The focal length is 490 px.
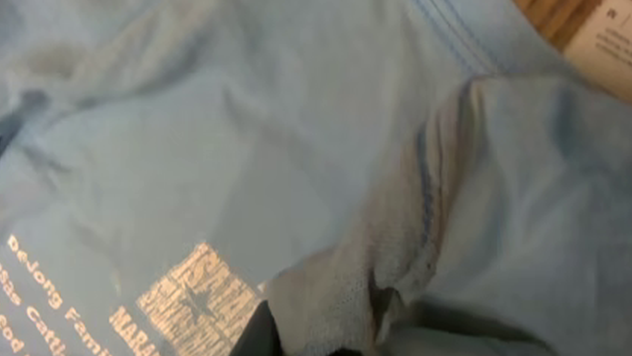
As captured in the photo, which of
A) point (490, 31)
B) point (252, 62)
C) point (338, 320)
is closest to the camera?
point (338, 320)

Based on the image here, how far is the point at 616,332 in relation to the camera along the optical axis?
146mm

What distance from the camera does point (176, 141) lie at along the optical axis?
19.3 cm

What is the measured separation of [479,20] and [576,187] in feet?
0.185

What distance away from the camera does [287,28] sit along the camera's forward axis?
0.169 m

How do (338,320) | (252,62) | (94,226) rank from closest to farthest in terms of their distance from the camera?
(338,320), (252,62), (94,226)

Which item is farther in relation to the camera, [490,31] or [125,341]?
[125,341]

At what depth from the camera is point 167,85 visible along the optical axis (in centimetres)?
18.9

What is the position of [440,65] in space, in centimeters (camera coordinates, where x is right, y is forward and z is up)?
(3.9, 15.4, 3.5)

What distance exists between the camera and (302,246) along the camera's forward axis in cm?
18.2

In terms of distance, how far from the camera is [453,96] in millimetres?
152

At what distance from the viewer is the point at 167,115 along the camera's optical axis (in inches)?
7.58

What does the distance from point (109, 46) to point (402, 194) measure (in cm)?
12.6

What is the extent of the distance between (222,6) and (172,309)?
125 mm

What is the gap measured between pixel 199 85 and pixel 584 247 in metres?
0.139

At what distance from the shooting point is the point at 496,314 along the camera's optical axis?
157mm

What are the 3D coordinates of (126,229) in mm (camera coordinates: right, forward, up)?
(-81, 209, -22)

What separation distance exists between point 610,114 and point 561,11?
33 mm

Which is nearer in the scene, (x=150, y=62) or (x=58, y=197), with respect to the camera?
(x=150, y=62)

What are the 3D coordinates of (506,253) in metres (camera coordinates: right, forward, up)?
(0.057, 0.151, -0.023)

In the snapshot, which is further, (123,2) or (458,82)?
(123,2)

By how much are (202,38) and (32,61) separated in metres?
0.078

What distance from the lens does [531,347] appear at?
0.516ft
